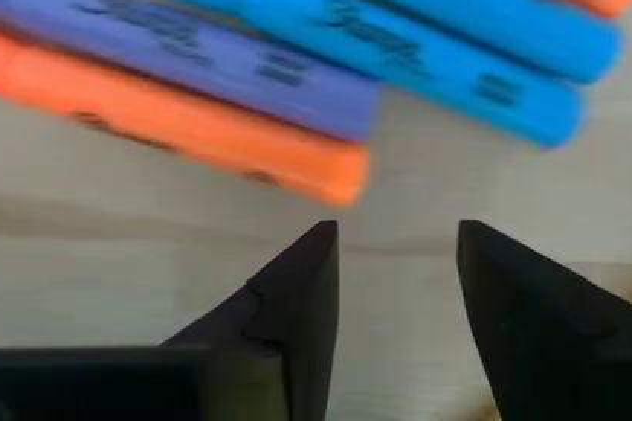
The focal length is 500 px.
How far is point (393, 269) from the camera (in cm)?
15.9
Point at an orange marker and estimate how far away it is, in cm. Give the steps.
Position in the image: (124, 102)
Endpoints: (117, 133), (135, 73)
Span in pixels = √((135 - 117)² + (133 - 73)²) = 63 px
Actual span ≈ 1.6 cm
Depth = focal length · actual span / span in pixels = 500 · 1.6 / 63 = 12.7 cm
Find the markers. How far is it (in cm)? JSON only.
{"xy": [238, 40], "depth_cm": 12.5}
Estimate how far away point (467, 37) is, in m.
0.126
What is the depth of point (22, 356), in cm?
3.6
